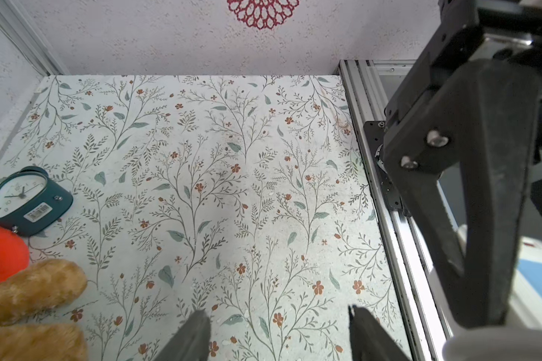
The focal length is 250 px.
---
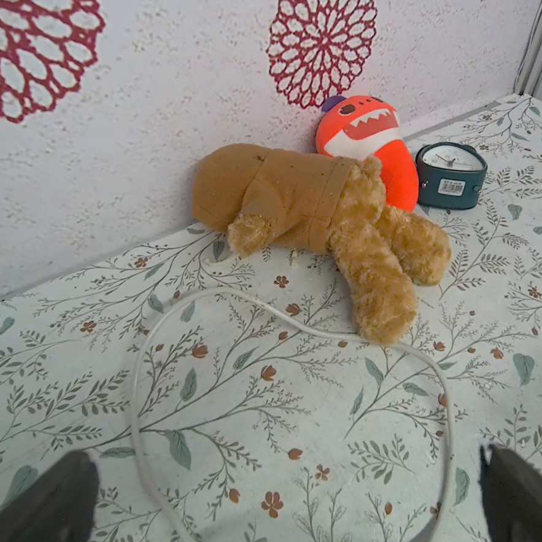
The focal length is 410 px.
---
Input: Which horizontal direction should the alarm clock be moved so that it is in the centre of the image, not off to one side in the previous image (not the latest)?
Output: right
